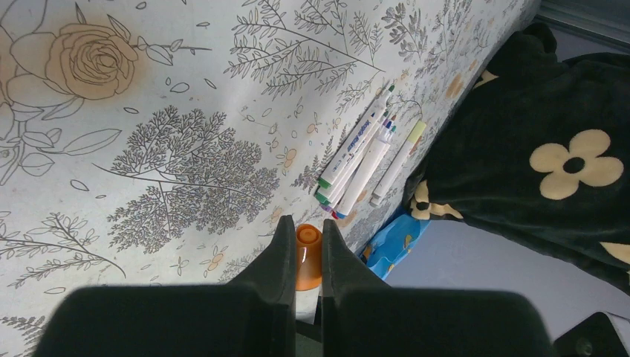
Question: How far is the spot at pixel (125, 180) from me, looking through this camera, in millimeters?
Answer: 143

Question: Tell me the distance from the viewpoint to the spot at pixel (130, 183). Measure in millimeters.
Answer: 146

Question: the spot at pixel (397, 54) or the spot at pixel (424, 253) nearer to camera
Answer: spot at pixel (397, 54)

